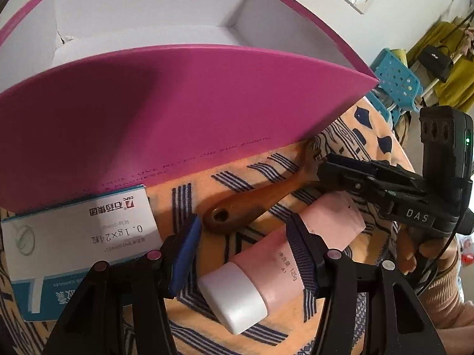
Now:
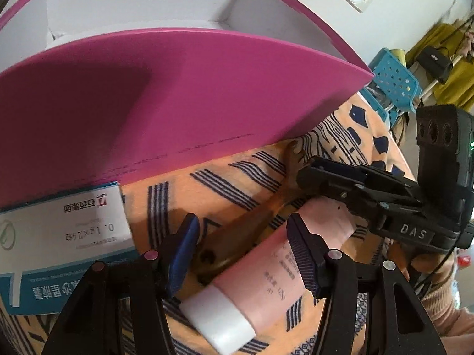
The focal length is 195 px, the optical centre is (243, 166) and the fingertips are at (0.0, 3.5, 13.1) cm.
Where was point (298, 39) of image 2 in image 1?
[305, 45]
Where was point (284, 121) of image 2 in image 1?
[298, 125]
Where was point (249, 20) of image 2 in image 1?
[256, 26]
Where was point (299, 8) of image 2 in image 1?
[305, 14]
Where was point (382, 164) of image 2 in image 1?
[387, 163]
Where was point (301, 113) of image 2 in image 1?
[310, 118]
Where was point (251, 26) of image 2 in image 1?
[259, 32]
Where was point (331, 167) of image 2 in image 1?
[345, 162]
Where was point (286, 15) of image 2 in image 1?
[293, 21]
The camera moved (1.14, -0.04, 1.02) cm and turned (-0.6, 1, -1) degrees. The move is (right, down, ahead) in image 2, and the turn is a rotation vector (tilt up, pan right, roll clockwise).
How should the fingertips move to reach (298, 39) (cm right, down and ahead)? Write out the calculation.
Match in image 1: (305, 45)
Lens distortion: too large to triangulate
Estimated depth ~ 18.4 cm
Right of the camera ~ 6.3 cm
Down from the camera ~ -14.7 cm
From the fingertips = (right, down, depth) - fingertips = (6.3, -14.7, 18.4) - (0.0, 3.5, 13.1) = (6.3, -18.2, 5.3) cm
Is that point where the fingertips would close? no
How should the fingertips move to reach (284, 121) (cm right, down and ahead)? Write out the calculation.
Match in image 1: (298, 125)
Lens distortion: too large to triangulate
Estimated depth ~ 14.4 cm
Right of the camera ~ 3.1 cm
Down from the camera ~ -3.5 cm
From the fingertips = (right, down, depth) - fingertips = (3.1, -3.5, 14.4) - (0.0, 3.5, 13.1) = (3.1, -7.0, 1.3) cm
Is that point where the fingertips would close? no
